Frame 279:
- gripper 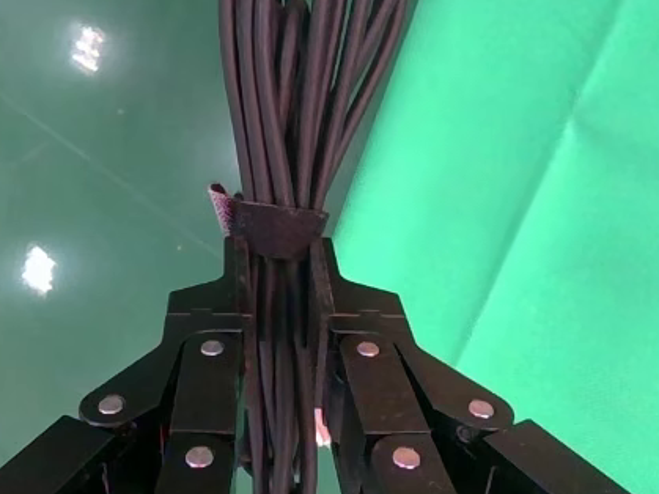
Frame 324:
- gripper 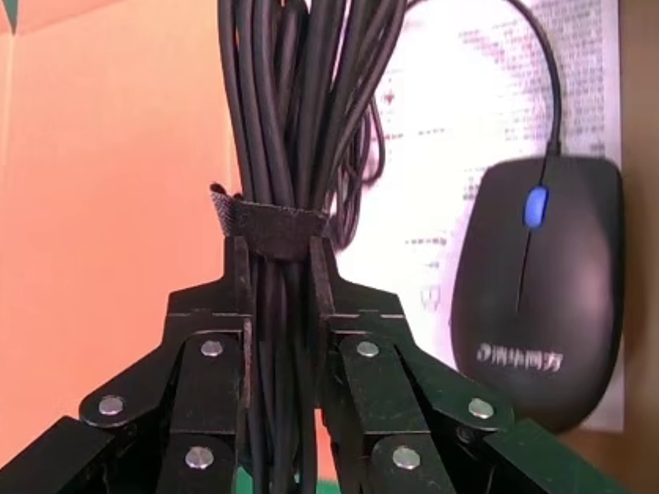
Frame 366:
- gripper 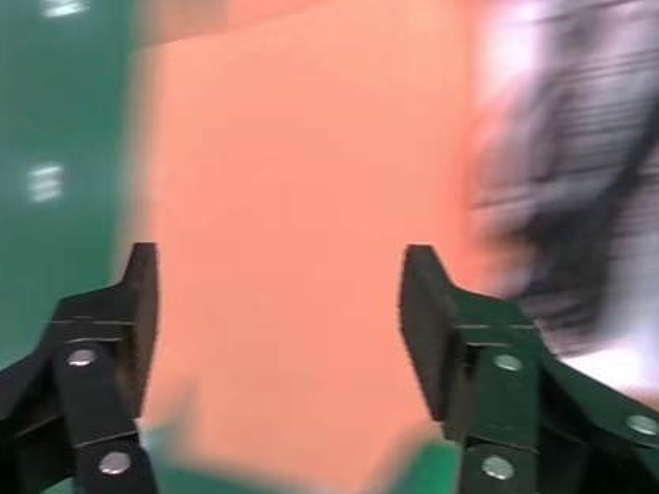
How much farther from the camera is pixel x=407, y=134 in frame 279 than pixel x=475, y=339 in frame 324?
17.1 cm
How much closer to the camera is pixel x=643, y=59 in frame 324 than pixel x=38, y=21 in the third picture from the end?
38.8 cm
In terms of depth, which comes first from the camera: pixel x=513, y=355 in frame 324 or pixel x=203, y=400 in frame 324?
Pixel x=203, y=400 in frame 324
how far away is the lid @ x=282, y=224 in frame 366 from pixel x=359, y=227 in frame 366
6.5 cm
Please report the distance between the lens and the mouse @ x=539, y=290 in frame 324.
26.7 cm
